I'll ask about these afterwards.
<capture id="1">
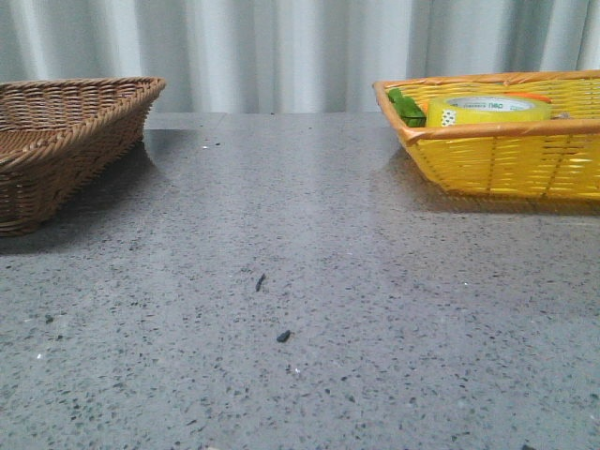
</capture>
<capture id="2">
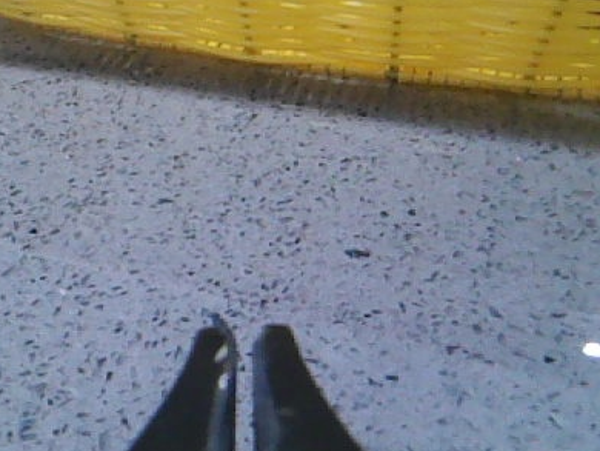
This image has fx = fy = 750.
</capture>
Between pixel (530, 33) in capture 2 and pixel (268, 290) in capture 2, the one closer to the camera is pixel (268, 290) in capture 2.
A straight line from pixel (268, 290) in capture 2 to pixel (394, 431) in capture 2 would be two inches long.
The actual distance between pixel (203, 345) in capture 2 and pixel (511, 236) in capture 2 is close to five inches.
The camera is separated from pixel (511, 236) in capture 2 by eight inches.
